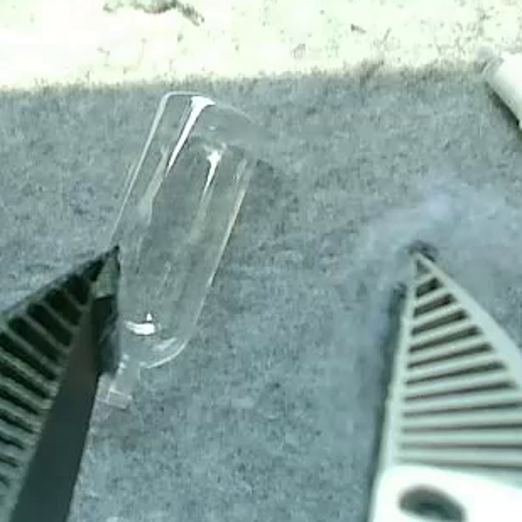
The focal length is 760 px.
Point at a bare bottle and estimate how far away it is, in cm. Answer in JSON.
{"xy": [184, 208], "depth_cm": 29.9}
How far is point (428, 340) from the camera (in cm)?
10.2
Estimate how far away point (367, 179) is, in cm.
28.8
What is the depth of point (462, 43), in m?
0.299
